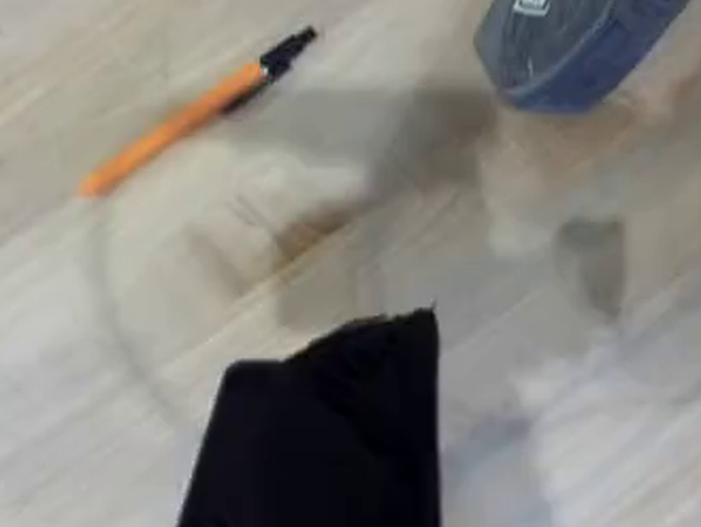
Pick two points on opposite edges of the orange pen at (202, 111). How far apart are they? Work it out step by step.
Actual size: about 14.9 cm
Opposite edges: (81, 193), (319, 34)
Size in pixels = sqrt((319 - 81)^2 + (193 - 34)^2) = 286 px
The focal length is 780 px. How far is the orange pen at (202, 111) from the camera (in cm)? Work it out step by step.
Distance from the camera = focal length * actual size / size in pixels = 780 * 14.9 / 286 = 40.6 cm
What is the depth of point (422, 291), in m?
0.44
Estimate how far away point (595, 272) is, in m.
0.45
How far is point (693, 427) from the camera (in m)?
0.47
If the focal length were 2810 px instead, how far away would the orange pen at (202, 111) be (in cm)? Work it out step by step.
Distance from the camera = focal length * actual size / size in pixels = 2810 * 14.9 / 286 = 146.4 cm
